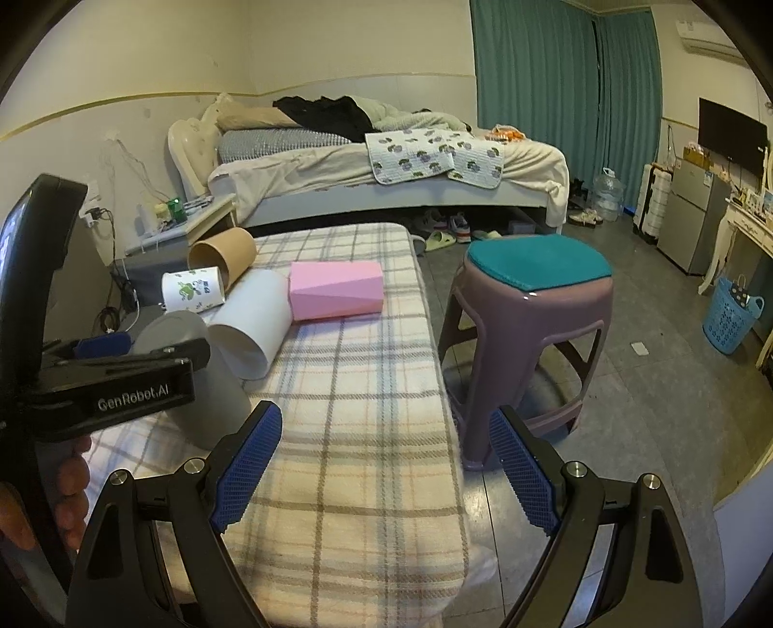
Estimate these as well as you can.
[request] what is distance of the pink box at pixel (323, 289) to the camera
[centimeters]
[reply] approximately 29.5 centimeters
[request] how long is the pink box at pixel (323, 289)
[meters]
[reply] approximately 0.095 meters
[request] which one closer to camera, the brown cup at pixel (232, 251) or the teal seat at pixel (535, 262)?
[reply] the brown cup
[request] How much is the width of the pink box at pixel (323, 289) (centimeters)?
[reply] approximately 5.8 centimeters
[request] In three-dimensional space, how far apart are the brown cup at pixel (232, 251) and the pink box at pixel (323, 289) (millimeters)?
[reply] approximately 196 millimeters
